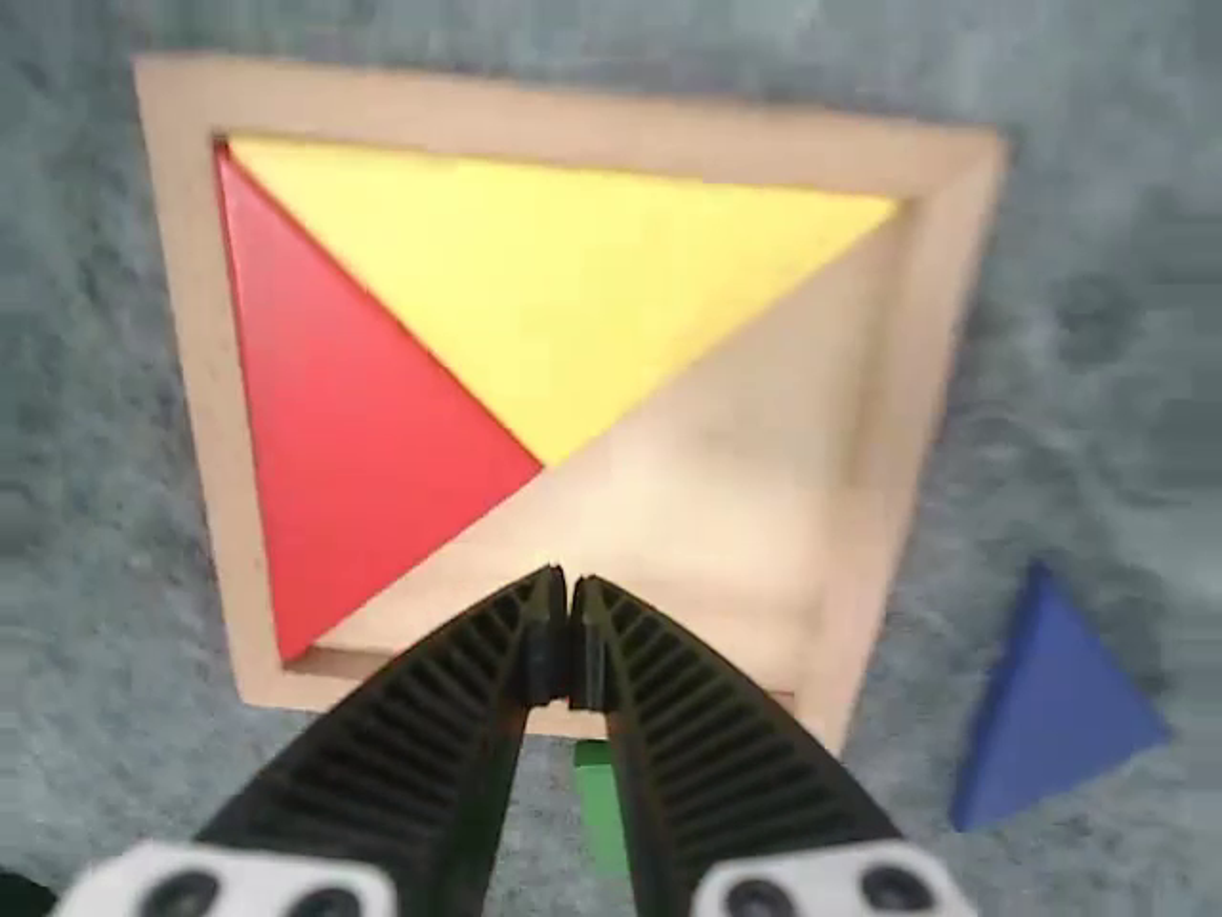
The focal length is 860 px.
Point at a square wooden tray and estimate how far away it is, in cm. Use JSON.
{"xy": [749, 497], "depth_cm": 16.1}
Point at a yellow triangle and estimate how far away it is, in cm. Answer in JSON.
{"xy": [566, 287], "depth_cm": 14.0}
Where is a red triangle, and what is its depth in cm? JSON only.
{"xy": [379, 459], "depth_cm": 15.6}
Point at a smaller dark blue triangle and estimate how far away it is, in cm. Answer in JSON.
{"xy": [1062, 717], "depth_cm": 17.1}
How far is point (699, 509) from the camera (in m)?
0.162
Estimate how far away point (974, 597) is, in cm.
17.0
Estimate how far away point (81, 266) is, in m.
0.144
